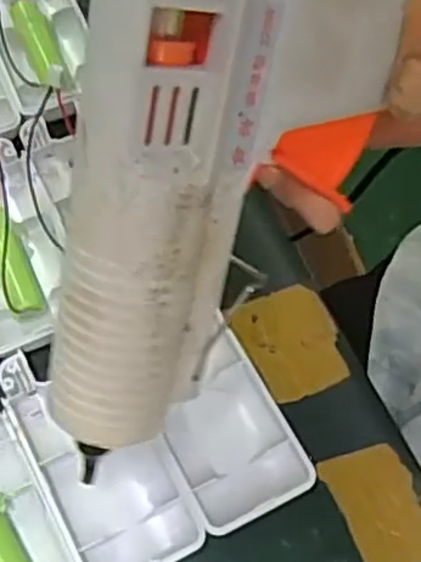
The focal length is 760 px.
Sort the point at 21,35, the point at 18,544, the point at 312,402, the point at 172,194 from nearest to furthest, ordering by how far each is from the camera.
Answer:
1. the point at 172,194
2. the point at 18,544
3. the point at 312,402
4. the point at 21,35

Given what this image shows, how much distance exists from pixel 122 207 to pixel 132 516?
130 millimetres

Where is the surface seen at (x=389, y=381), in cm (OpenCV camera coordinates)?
(8.6, 4.9, 37.9)

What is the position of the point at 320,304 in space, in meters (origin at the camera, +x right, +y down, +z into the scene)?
(0.044, 0.010, 0.315)

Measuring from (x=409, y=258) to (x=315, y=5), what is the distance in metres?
0.228

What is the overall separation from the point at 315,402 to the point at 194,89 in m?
0.148

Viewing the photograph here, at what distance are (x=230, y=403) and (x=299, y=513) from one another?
48 millimetres

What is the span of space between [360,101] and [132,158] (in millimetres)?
83

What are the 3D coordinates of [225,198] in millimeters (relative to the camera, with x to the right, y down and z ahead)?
(4, -24, 223)

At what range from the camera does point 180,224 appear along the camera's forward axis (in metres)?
0.207

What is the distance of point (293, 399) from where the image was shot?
0.303 m

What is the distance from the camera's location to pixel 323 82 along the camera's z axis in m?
0.230

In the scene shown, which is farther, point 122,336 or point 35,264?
point 35,264

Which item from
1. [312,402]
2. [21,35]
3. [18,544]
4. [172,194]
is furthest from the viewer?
[21,35]

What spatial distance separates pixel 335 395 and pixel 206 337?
0.081m

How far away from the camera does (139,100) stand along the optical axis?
19.1 centimetres

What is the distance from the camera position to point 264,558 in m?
0.278

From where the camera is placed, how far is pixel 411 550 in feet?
0.923

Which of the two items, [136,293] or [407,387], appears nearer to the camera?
[136,293]

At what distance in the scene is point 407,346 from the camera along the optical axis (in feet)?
1.237

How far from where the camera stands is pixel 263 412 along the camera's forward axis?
291 mm

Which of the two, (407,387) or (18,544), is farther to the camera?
(407,387)

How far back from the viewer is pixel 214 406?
0.981 feet
